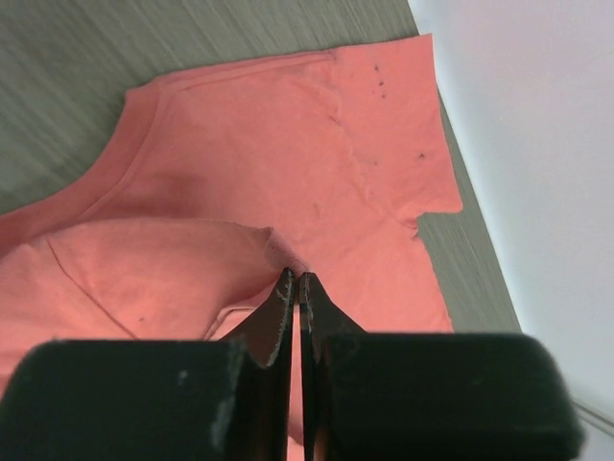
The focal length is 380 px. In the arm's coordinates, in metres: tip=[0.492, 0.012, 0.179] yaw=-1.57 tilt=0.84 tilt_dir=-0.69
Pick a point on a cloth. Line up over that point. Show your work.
Cloth: at (320, 148)
Going straight down, the gripper lands at: (274, 264)
Error right in the image ≈ 0.131 m
Error up in the image ≈ 0.041 m
Image right, in the arm's axes = (cos(yaw), sin(yaw)) = (cos(-1.57), sin(-1.57)) = (0.001, -1.000)
Image up, in the arm's axes = (-sin(yaw), cos(yaw)) = (1.000, 0.001)
Move = error right × image right + error up × image up = 0.131 × (0.001, -1.000) + 0.041 × (1.000, 0.001) = (0.041, -0.131) m
Target = tip + move = (0.492, 0.012) + (0.041, -0.131) = (0.533, -0.119) m
Length of the move = √(0.041² + (-0.131)²) = 0.137 m
Lined up to begin with (within 0.02 m)? 0.137 ≥ 0.02, so no
